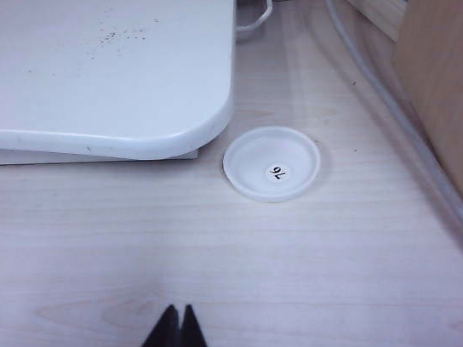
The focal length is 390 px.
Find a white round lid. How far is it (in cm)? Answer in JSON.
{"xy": [271, 164], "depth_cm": 28.0}
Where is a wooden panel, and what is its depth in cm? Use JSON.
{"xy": [448, 67], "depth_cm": 25.1}
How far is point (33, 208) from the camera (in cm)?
27.0
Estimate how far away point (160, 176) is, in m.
0.28
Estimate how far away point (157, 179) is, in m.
0.28
